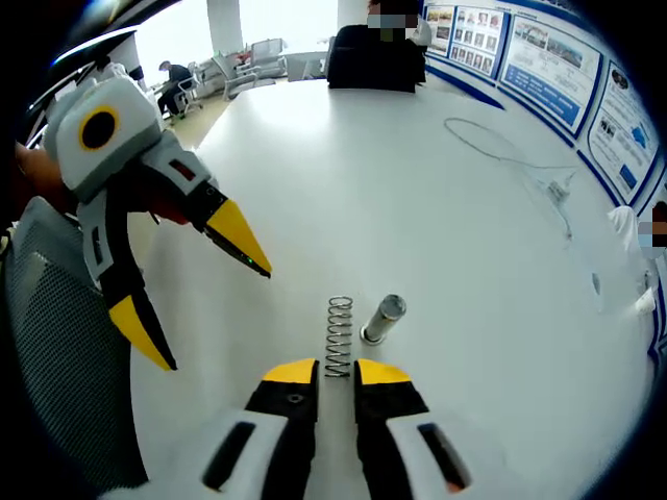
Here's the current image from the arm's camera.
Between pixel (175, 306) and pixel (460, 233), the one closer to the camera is pixel (175, 306).
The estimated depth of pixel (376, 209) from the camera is one hundred ninety-six millimetres.
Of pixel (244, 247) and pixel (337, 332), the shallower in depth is pixel (244, 247).
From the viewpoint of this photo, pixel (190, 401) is one hundred four millimetres away.
